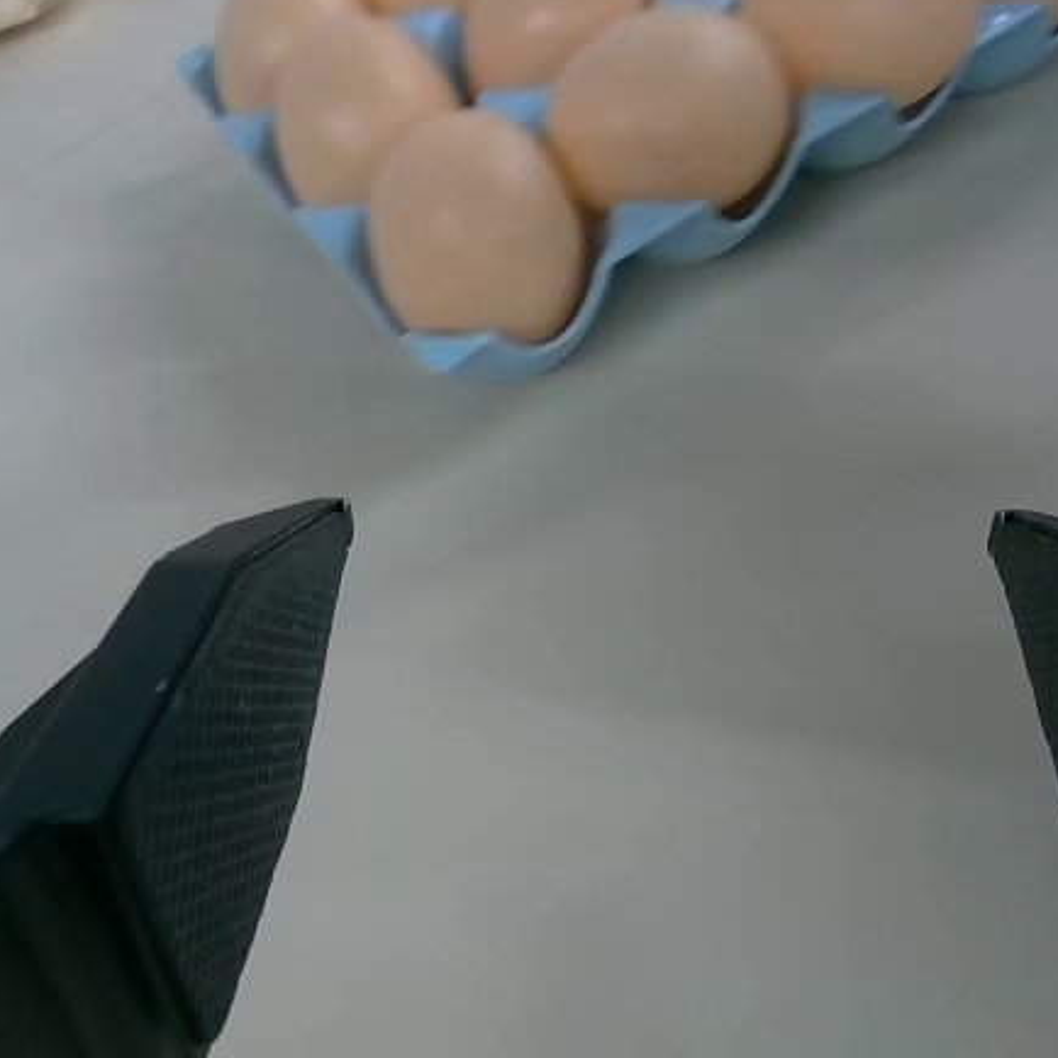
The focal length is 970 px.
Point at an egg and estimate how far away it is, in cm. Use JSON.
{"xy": [476, 242], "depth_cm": 18.1}
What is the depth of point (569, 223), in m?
0.189
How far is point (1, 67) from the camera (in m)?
0.367
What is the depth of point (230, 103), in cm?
23.7
